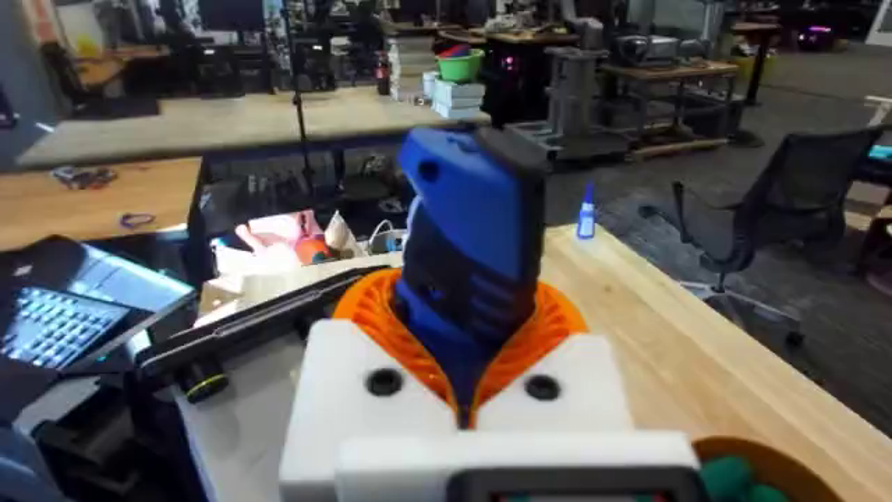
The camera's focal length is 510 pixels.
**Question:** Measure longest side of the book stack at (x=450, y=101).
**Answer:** 19.7 cm

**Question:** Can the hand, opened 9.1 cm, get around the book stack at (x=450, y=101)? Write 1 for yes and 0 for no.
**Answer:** 0

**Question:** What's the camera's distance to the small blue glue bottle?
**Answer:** 99.3 cm

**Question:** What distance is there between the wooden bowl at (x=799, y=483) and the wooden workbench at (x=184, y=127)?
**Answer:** 214.0 cm

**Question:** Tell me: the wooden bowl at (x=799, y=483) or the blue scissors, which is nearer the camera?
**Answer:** the wooden bowl

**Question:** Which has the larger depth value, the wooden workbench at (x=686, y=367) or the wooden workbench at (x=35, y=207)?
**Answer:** the wooden workbench at (x=35, y=207)

